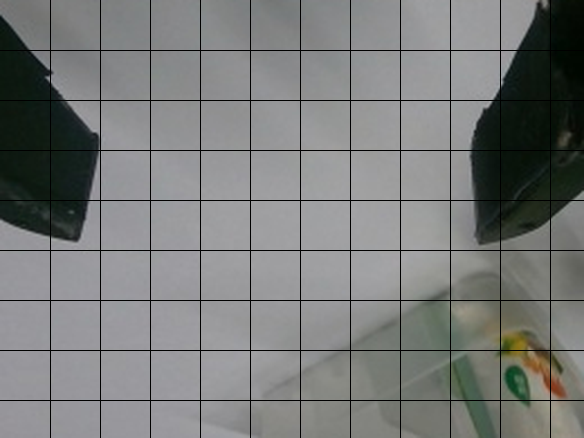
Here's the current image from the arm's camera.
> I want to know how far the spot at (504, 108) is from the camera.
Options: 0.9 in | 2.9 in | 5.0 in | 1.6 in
2.9 in
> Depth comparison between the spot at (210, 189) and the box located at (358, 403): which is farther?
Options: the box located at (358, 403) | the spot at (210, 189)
the box located at (358, 403)
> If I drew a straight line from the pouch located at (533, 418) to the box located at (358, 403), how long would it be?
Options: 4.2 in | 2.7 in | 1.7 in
4.2 in
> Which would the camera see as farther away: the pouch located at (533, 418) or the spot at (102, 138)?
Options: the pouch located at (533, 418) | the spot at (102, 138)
the pouch located at (533, 418)
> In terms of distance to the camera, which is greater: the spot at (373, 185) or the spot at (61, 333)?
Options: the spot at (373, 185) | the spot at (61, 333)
the spot at (61, 333)
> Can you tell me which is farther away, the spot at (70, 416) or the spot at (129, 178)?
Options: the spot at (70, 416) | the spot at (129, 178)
the spot at (70, 416)
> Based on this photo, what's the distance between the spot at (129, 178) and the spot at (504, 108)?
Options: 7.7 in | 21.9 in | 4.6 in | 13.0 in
7.7 in
